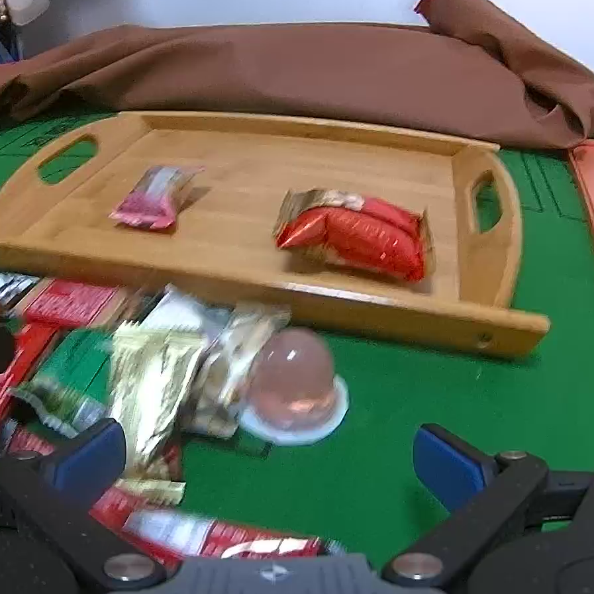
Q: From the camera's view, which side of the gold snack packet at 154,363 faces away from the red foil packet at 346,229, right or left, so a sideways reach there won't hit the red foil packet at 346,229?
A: left
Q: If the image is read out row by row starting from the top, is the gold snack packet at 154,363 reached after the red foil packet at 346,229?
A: yes
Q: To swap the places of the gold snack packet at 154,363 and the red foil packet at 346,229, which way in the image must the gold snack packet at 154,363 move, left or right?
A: right
